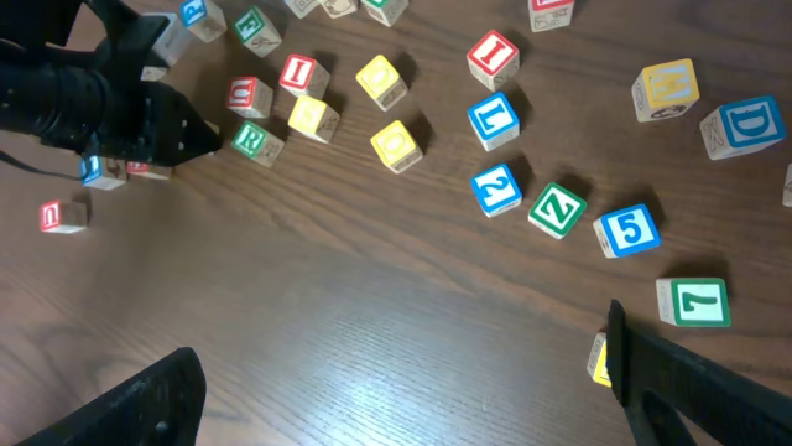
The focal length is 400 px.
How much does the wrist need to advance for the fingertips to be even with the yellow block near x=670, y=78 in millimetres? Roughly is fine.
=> 219 mm
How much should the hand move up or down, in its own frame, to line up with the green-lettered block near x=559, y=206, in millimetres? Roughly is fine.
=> down 37 mm
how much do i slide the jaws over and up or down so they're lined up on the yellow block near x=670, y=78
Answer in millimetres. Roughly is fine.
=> right 190 mm, up 47 mm
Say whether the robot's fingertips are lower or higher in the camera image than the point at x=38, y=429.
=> higher
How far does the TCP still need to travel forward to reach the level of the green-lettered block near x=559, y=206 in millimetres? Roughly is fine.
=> 193 mm
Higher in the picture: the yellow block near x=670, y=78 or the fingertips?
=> the yellow block near x=670, y=78
